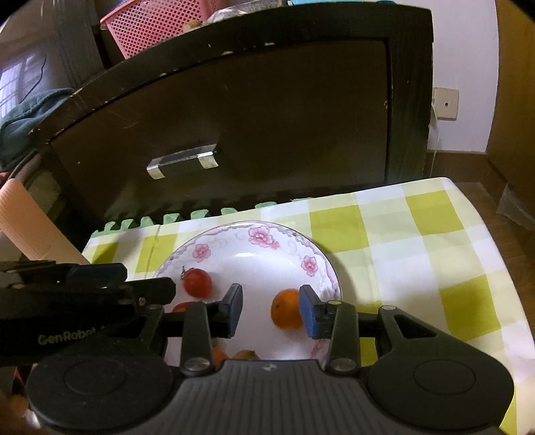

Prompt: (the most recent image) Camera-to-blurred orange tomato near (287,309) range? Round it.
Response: 18 centimeters

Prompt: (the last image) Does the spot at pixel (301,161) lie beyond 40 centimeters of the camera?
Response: no

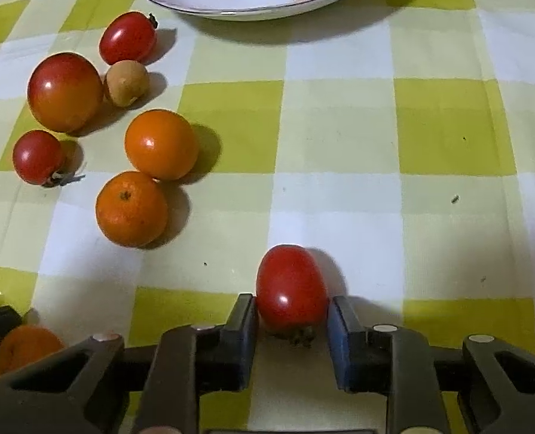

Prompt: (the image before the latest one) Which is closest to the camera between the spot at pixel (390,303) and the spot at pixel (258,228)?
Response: the spot at pixel (390,303)

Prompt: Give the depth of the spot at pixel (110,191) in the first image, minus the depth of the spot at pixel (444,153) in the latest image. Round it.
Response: 13 centimeters

